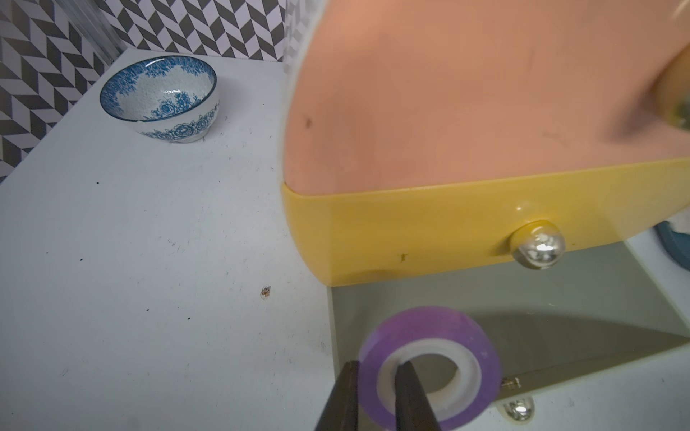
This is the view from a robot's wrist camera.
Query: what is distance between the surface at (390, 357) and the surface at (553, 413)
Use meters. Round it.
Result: Roughly 0.21 m.
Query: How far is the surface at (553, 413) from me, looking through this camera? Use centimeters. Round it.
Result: Around 20 cm.
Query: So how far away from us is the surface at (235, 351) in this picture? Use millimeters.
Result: I'd say 211 mm.
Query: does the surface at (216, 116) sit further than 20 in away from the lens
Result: No.
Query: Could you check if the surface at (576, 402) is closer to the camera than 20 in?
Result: Yes.
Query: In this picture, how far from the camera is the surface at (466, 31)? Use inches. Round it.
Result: Its depth is about 2 in.
